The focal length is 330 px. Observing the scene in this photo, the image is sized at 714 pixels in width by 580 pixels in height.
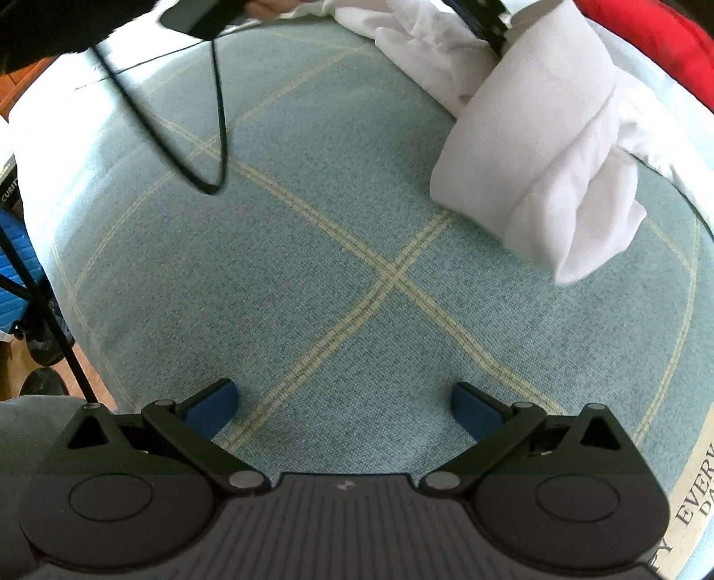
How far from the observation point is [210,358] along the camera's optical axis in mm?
160

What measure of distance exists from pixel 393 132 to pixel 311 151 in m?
0.055

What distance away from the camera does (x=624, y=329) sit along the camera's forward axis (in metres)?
0.139

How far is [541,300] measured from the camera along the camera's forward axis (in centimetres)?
15.1

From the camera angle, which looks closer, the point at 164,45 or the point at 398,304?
the point at 398,304

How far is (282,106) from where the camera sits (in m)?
0.220

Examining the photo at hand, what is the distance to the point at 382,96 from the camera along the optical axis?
8.33 inches

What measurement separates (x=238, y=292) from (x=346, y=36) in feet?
0.933

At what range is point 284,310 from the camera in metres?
0.166

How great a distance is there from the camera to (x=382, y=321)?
0.520 feet

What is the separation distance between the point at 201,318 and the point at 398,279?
0.351ft

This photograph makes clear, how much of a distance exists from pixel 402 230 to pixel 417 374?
7.6cm

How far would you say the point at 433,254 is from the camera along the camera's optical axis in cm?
16.5

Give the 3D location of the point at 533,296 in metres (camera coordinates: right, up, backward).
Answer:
(0.098, 0.005, -0.152)

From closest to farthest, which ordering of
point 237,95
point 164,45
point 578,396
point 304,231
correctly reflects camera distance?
point 578,396
point 304,231
point 237,95
point 164,45

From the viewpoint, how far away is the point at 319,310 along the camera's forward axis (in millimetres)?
164

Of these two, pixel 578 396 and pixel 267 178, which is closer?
pixel 578 396

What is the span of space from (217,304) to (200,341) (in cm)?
2.2

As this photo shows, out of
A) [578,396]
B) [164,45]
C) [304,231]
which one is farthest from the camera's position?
[164,45]

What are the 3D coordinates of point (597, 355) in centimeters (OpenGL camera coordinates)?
(13.5, -2.7, -13.8)

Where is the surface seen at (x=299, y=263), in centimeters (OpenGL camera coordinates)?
(-2.4, 2.2, -17.3)

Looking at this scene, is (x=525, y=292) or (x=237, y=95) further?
(x=237, y=95)

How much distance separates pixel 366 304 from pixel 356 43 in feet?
0.877
